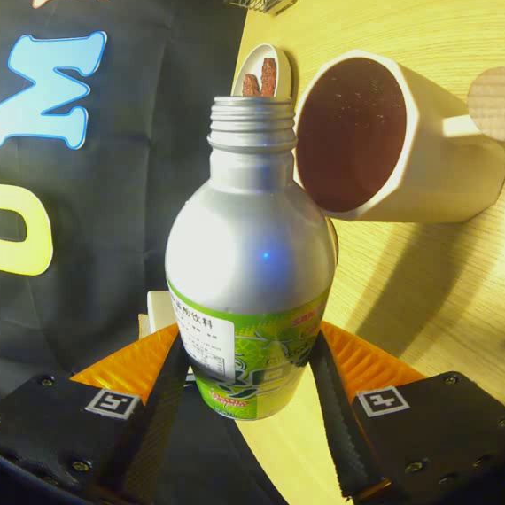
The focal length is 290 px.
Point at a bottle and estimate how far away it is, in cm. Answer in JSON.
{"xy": [252, 252], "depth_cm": 8.4}
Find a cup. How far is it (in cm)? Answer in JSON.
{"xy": [366, 161], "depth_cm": 15.2}
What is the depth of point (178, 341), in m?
0.123
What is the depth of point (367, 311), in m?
0.242
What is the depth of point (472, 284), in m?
0.151
